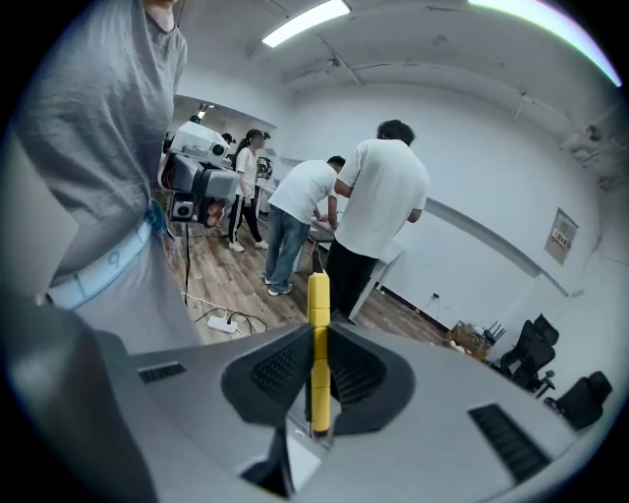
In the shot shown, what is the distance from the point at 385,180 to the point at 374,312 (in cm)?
160.8

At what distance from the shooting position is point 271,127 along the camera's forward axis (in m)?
2.758

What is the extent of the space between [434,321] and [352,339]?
2527 millimetres

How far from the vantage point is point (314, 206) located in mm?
1117

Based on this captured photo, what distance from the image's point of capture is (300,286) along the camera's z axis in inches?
68.47

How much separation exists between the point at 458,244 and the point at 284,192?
2.023m

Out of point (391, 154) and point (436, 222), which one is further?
point (436, 222)

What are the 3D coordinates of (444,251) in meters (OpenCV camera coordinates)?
(1.572, 0.014, 1.548)

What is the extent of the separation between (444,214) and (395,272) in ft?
3.380

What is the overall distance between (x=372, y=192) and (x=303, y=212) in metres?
0.526

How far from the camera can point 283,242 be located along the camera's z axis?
1204 millimetres

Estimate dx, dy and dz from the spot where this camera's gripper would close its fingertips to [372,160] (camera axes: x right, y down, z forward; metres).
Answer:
(0.265, -0.489, 0.531)

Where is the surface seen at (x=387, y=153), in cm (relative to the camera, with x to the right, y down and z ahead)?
(33.4, -47.5, 61.9)

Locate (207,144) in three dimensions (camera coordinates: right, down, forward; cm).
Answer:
(-17.1, -16.1, 16.6)

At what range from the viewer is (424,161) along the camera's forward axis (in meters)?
1.452

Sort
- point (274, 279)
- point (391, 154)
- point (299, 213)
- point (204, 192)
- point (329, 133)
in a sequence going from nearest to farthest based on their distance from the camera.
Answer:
point (204, 192) → point (391, 154) → point (299, 213) → point (274, 279) → point (329, 133)

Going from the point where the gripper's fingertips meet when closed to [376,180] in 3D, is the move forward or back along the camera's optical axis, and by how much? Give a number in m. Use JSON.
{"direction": "forward", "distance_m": 0.562}

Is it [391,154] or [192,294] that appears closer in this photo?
[391,154]

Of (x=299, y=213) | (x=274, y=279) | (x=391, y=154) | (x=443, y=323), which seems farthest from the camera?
(x=443, y=323)

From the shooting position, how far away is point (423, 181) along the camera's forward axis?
2.230 ft

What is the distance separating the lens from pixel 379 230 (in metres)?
0.777

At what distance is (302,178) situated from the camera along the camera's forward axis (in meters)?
1.020

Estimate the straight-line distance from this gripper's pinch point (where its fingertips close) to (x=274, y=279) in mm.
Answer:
1394

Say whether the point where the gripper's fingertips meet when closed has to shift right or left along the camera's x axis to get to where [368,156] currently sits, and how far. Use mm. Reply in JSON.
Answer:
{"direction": "right", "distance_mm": 243}

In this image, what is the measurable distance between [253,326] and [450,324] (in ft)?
8.210

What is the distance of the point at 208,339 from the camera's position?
83.0cm

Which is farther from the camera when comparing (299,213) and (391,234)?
(299,213)
